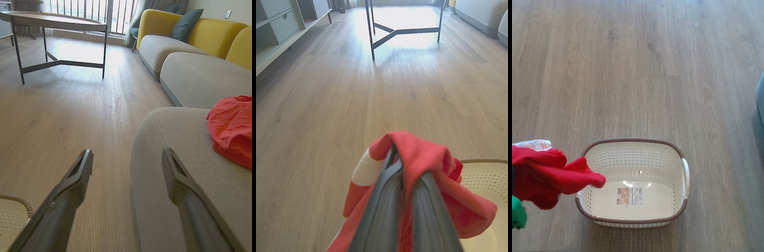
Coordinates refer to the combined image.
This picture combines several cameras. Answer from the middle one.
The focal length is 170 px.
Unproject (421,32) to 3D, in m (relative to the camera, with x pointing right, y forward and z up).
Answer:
(0.337, 1.422, 0.822)

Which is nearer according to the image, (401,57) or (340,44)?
(401,57)

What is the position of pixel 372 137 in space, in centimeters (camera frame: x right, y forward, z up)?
(-4.1, 77.2, -5.0)

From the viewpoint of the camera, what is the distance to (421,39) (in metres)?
1.569

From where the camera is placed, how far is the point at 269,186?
675 millimetres

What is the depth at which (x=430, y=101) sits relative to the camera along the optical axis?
909 millimetres

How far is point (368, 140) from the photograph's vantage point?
76.3cm

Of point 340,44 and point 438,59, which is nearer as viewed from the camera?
point 438,59

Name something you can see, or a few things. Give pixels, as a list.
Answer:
- fabric [429,164]

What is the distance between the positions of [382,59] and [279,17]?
27.36 inches

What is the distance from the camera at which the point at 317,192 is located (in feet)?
2.067

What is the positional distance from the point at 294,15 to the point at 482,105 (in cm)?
143.8

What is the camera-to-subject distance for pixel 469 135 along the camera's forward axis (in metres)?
0.705

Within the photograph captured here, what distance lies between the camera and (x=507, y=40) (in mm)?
1235

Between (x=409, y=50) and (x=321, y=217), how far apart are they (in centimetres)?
132.9

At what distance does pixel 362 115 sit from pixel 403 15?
6.899 ft

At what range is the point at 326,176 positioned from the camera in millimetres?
670

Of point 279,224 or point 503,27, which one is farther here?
point 503,27
